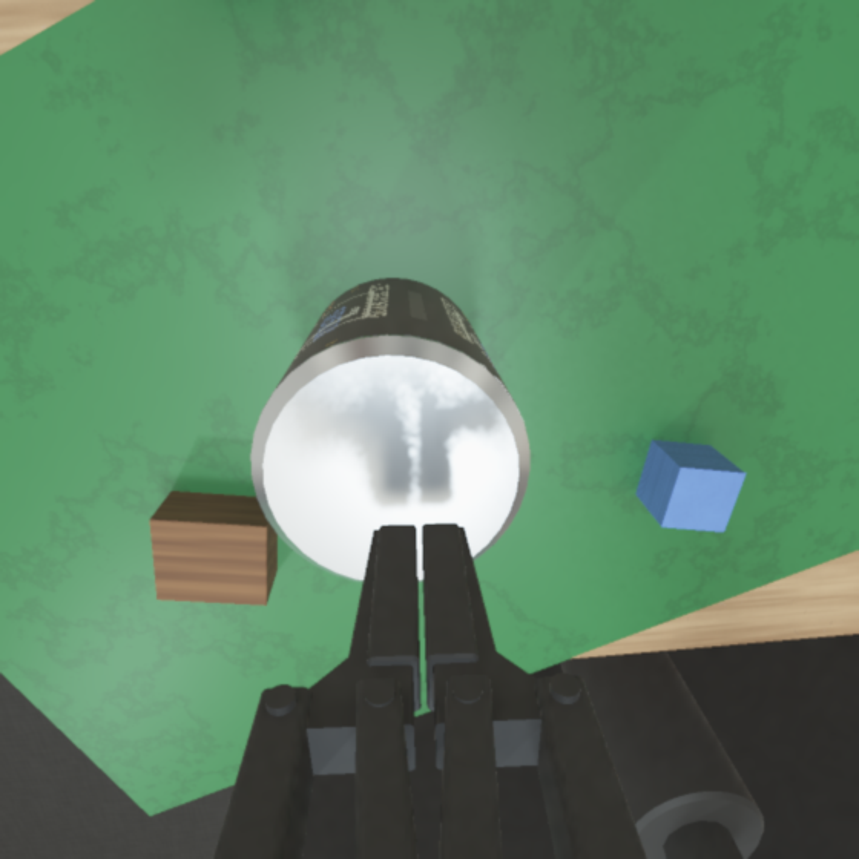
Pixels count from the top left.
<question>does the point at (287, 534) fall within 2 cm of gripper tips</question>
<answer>No</answer>
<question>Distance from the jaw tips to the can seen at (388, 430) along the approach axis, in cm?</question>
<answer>1.7 cm</answer>
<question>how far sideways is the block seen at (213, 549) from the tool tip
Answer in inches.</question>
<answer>3.5 in left</answer>
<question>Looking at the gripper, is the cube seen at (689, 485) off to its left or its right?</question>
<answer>Right</answer>
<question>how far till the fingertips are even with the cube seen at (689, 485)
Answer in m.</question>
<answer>0.099 m</answer>
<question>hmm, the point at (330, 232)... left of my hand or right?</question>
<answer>Left</answer>
